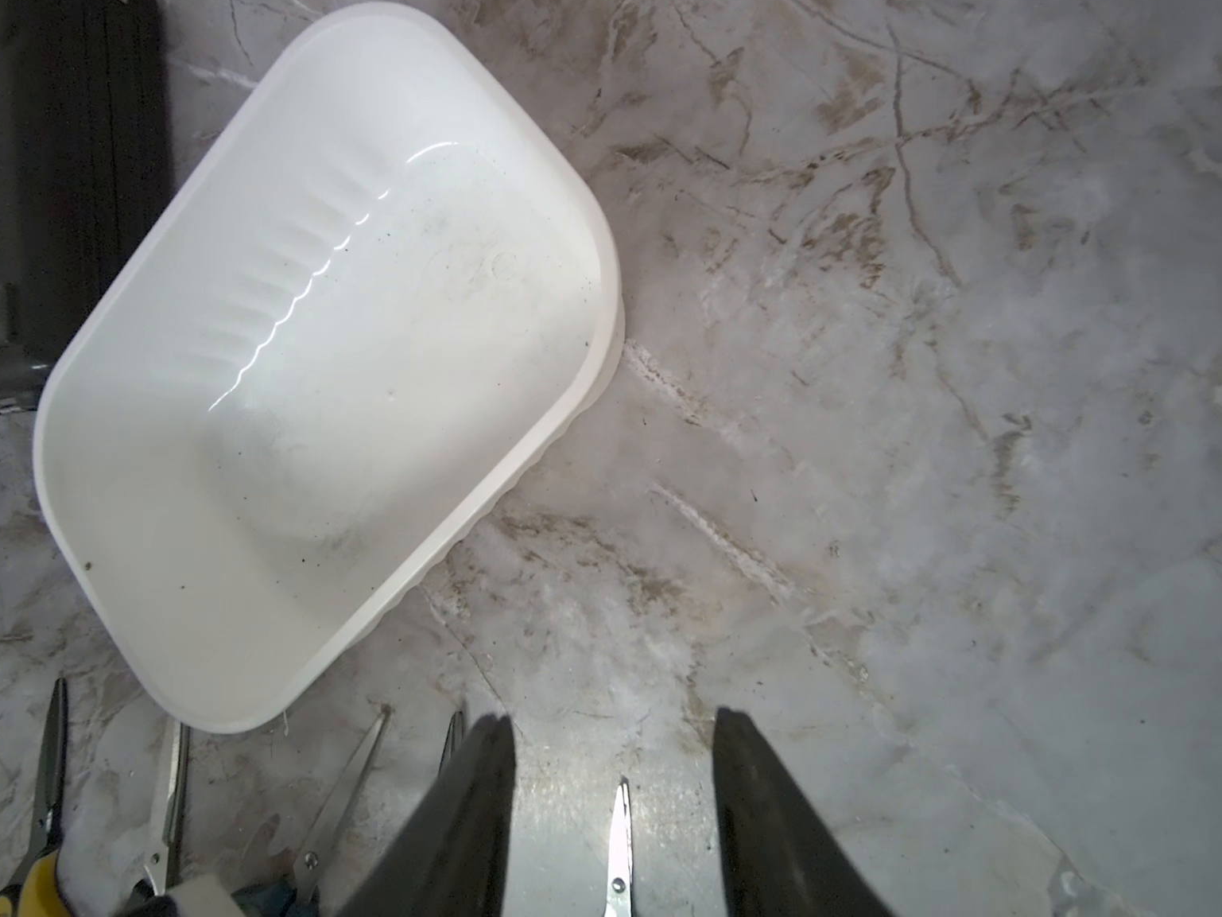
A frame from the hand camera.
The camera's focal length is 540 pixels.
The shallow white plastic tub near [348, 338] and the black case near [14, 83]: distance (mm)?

166 mm

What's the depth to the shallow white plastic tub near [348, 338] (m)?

0.263 m

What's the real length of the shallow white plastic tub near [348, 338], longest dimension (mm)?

248 mm

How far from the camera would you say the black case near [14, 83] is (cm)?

23.3 cm

